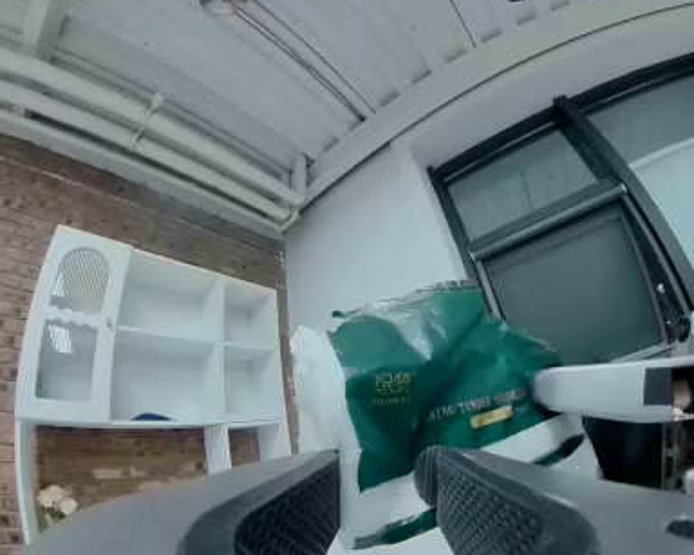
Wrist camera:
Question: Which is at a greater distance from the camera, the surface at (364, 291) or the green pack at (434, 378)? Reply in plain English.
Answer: the surface at (364, 291)

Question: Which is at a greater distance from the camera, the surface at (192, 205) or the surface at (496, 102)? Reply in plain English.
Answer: the surface at (192, 205)

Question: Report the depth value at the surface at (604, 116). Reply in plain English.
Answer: Approximately 1.1m.

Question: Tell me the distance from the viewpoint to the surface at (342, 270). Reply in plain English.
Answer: The camera is 1.6m from the surface at (342, 270).

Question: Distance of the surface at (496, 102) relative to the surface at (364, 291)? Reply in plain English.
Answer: Just about 1.3m.

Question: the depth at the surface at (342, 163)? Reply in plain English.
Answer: Its depth is about 1.7m.

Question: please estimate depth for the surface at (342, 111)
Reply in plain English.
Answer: 1.6m.

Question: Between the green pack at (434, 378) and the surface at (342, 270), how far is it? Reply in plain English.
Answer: About 1.5m.

